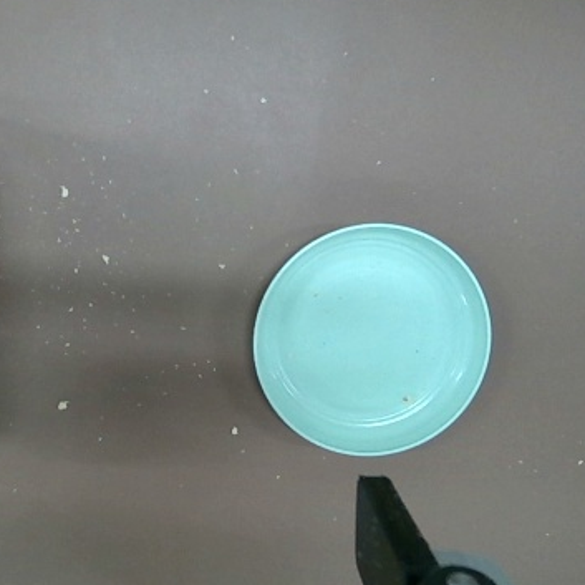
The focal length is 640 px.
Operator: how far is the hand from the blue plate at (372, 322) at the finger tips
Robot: Something like 414 mm.
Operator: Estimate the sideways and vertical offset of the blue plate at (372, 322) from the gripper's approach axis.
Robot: It's 149 mm right and 36 mm down in the gripper's frame.
